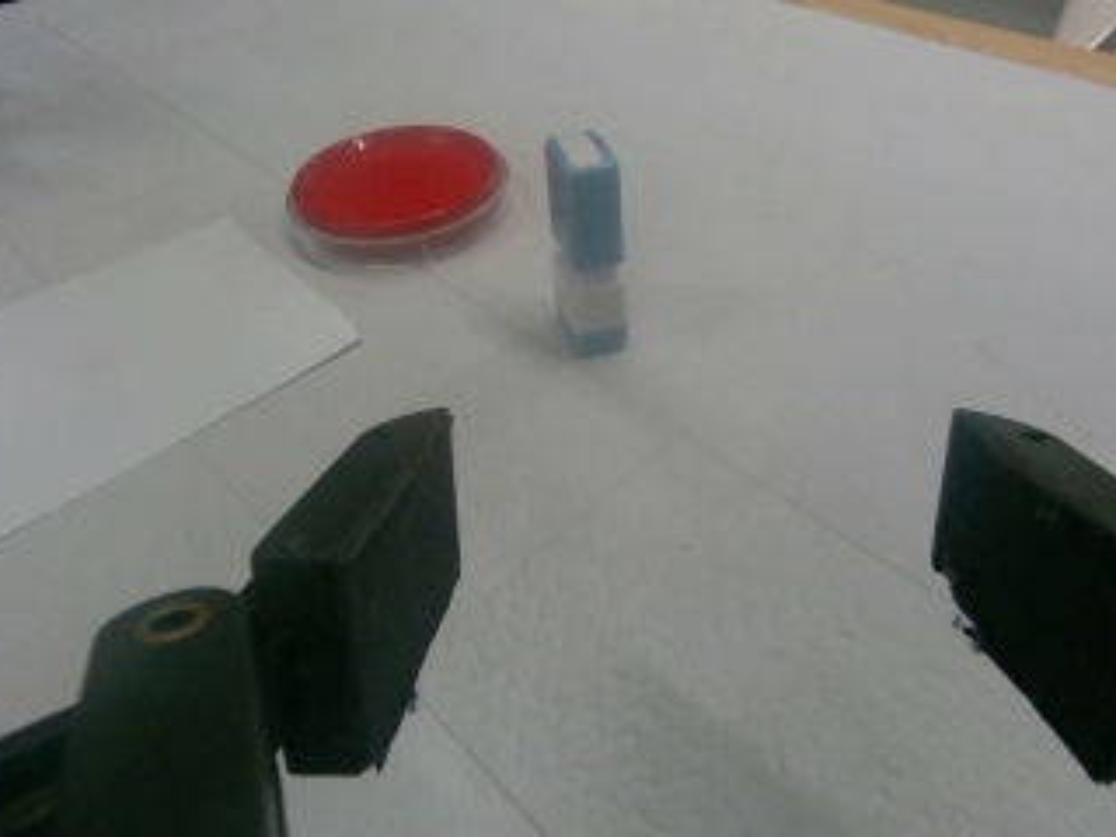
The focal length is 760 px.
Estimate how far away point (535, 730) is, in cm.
15.1
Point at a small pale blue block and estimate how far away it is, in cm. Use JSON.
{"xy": [584, 165], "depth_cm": 18.7}
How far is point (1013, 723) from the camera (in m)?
0.15
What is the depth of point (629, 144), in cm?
32.1
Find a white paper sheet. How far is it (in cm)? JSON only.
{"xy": [47, 392], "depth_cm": 22.4}
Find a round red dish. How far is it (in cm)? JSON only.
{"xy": [399, 190], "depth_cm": 27.4}
